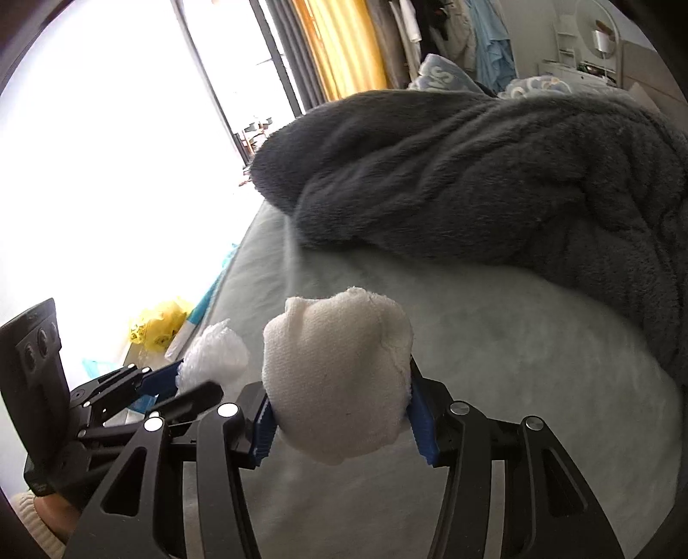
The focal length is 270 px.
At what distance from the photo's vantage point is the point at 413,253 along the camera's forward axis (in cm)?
22.4

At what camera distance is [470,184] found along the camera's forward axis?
0.590ft

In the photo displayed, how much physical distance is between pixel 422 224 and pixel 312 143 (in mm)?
150

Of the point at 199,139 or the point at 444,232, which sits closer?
the point at 444,232

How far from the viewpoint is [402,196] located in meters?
0.201

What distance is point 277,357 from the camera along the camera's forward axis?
8.8 centimetres

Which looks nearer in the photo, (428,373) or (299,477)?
(299,477)

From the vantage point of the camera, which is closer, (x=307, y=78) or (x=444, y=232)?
(x=444, y=232)

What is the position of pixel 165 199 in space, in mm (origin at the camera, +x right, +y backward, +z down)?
(-994, -1168, -505)

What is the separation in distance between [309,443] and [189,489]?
6.14 inches

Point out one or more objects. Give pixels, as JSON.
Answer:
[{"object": "yellow curtain", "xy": [344, 47]}, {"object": "window", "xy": [128, 128]}]

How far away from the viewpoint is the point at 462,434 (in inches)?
2.51

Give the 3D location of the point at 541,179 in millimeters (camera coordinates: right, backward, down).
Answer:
(164, -160, -92)

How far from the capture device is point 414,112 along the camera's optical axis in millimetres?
237

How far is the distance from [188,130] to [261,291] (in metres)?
1.810

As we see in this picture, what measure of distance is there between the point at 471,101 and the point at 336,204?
0.713ft

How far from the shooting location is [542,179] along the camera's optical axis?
160mm

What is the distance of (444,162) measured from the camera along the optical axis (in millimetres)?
189
